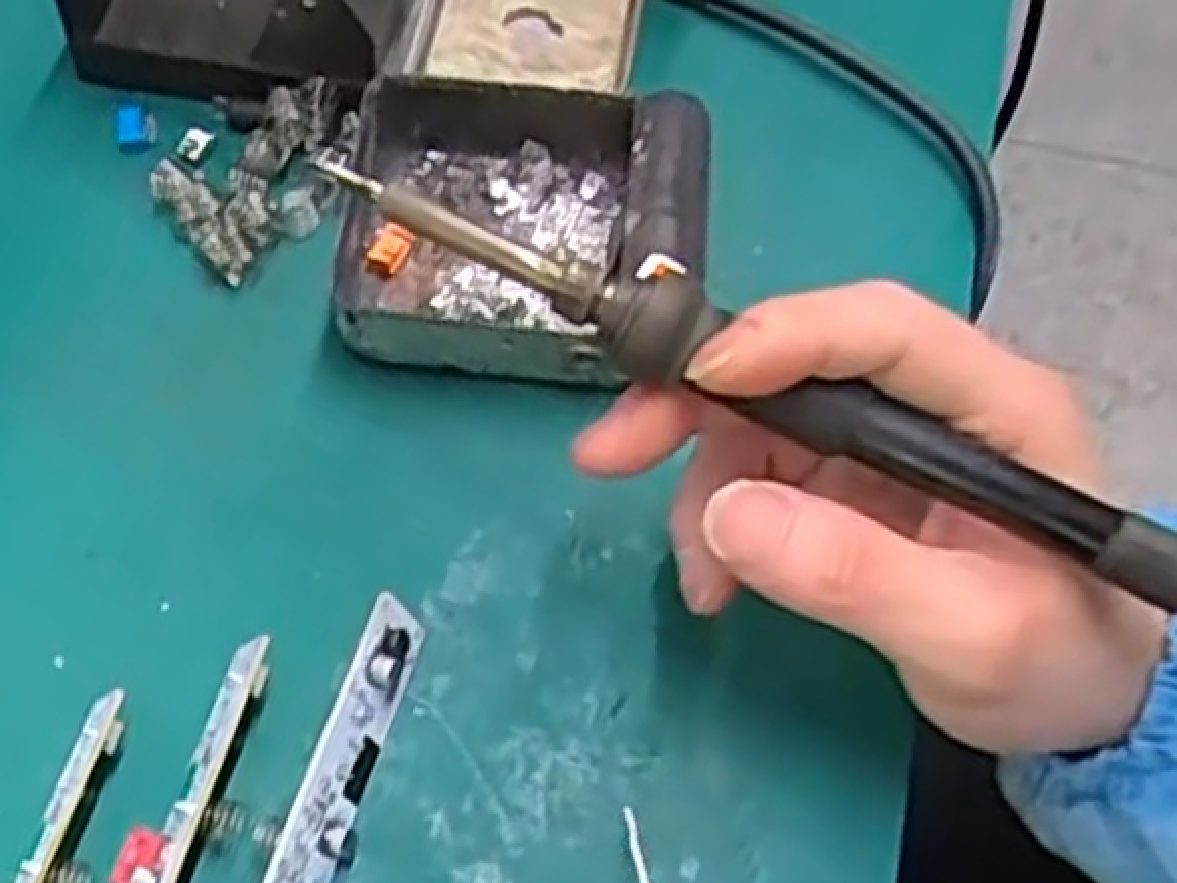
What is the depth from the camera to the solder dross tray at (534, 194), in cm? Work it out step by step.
Edges: (339, 232), (709, 232)
Actual size parallel to the image plane ≈ 9.7 cm
Apparent size = 709 - 339 = 370 px
Focal length ≈ 1440 px
Depth = focal length × actual size / apparent size = 1440 × 9.7 / 370 = 37.8 cm
